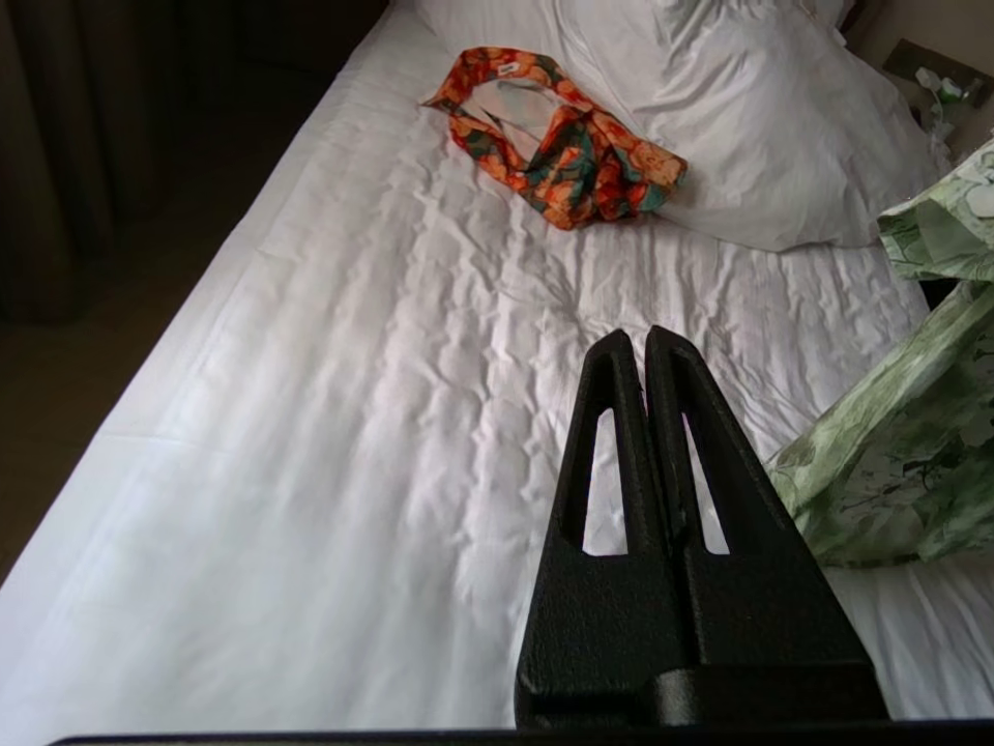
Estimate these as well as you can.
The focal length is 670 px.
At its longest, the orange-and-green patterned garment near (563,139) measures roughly 43.0 cm.
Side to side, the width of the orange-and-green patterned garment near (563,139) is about 20.3 cm.
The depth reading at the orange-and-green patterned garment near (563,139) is 104.8 cm.
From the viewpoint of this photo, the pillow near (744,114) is 110.2 cm away.
